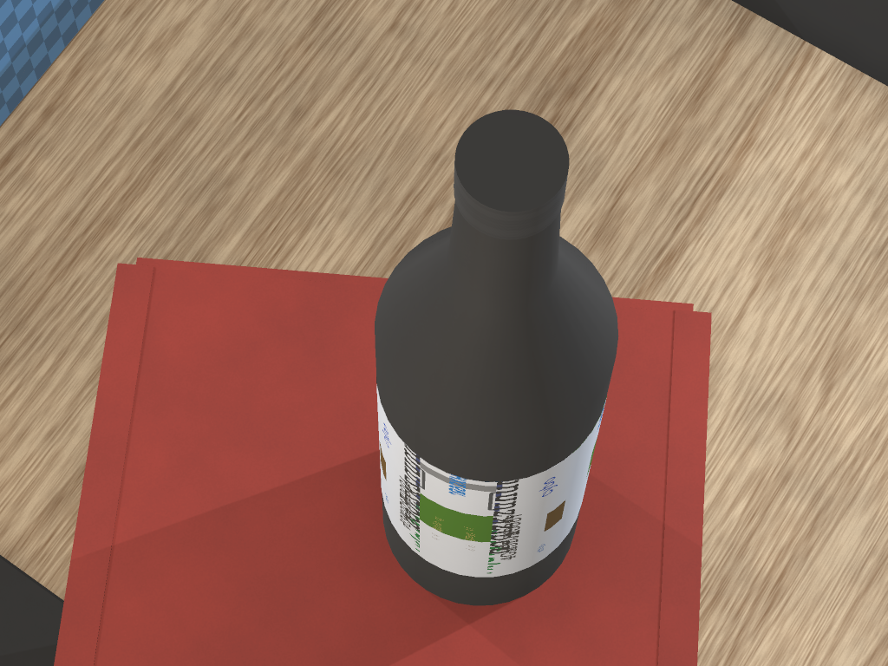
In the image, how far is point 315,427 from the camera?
33.41 inches

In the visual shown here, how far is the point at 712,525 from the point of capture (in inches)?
55.74

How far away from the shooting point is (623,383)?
0.857 metres

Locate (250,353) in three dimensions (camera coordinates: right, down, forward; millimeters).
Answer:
(-78, 8, 860)

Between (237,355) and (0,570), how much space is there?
58.2cm

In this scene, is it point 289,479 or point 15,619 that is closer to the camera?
point 289,479

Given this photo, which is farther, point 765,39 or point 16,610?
point 765,39

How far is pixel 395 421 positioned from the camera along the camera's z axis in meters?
0.680

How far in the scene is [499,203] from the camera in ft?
1.815

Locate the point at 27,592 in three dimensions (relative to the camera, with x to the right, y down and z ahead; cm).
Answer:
(-26.9, 16.8, 138.0)

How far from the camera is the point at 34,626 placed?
1.372m

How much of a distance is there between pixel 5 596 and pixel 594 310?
0.824 metres

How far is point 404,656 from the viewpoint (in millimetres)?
814

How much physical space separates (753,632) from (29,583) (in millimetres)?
471

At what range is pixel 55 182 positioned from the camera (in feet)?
4.942

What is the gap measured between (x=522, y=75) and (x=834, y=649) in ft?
1.531

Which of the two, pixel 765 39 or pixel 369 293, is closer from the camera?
pixel 369 293
